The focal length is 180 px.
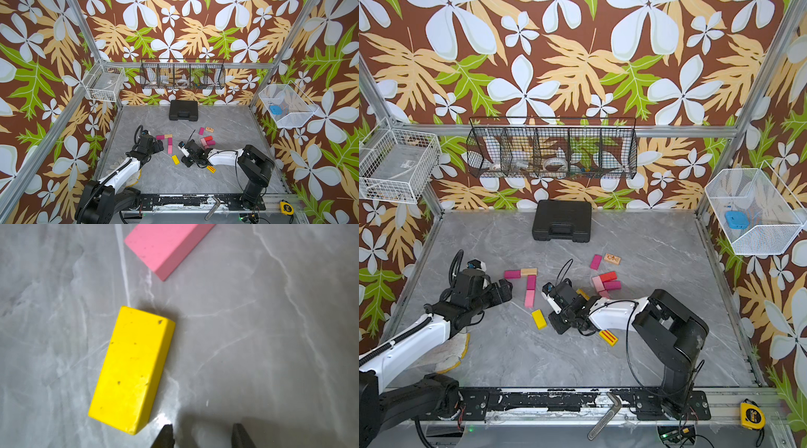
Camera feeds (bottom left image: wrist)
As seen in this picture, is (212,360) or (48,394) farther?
(48,394)

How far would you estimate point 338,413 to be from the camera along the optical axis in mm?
82

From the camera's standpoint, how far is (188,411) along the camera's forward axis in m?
0.105

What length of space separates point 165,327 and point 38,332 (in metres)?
0.100

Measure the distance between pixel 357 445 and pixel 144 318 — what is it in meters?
0.128

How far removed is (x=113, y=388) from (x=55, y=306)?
0.078 meters

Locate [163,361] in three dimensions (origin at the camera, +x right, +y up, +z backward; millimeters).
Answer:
(-9, -14, -108)

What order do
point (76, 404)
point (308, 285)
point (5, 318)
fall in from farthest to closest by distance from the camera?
point (5, 318) → point (76, 404) → point (308, 285)

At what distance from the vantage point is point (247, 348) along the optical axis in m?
0.098

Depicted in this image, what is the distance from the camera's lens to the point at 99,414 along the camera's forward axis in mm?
103

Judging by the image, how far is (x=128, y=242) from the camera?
110mm

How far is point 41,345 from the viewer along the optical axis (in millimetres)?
137

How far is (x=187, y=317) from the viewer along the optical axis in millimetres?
110

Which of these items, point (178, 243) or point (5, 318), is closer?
point (178, 243)

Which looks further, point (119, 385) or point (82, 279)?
point (82, 279)

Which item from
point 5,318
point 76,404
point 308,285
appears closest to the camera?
point 308,285

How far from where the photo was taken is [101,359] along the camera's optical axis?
0.405ft

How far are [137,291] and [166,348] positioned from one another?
43 millimetres

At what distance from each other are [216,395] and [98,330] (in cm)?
8.7

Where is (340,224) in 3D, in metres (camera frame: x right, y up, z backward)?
(0.094, 0.061, -0.090)

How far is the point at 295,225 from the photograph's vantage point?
0.097 metres

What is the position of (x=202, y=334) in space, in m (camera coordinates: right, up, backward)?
(0.015, 0.001, -0.107)

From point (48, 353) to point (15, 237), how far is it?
93 mm
